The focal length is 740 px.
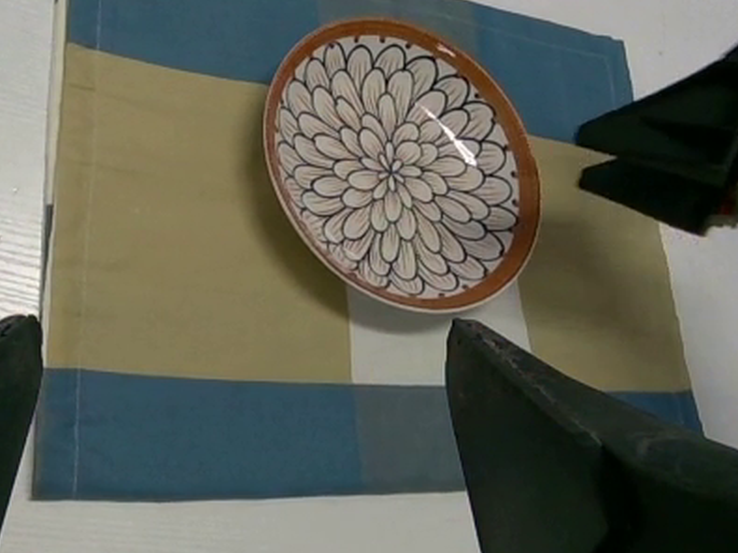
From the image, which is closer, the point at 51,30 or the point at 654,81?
the point at 51,30

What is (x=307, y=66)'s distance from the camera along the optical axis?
0.473 meters

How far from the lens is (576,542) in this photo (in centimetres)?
9.1

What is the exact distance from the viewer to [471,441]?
13.5 centimetres

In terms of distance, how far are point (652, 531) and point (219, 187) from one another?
15.44 inches

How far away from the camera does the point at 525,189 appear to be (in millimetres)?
529

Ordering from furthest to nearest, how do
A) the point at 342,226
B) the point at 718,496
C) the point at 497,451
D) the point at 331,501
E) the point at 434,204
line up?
the point at 434,204 → the point at 342,226 → the point at 331,501 → the point at 497,451 → the point at 718,496

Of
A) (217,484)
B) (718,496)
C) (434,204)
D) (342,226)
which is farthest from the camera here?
(434,204)

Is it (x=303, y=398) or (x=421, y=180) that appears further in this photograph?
(x=421, y=180)

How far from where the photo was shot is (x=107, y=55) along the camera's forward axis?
429mm

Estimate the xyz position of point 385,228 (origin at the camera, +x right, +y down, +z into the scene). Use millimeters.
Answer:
(10, -31, 489)

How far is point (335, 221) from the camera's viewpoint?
0.470 meters

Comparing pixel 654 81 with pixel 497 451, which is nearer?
pixel 497 451

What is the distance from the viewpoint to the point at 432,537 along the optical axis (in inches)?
17.80

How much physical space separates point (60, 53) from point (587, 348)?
0.409 metres

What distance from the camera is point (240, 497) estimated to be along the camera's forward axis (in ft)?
1.307

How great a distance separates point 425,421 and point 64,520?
221mm

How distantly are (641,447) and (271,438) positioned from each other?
1.137 feet

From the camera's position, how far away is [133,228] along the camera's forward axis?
1.336 ft

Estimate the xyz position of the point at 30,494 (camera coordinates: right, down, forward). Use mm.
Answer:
(-167, 108, 346)

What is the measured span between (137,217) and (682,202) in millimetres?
339

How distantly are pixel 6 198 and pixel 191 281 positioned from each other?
0.368ft

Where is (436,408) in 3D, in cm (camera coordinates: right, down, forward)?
(4.1, 8.2, 47.4)
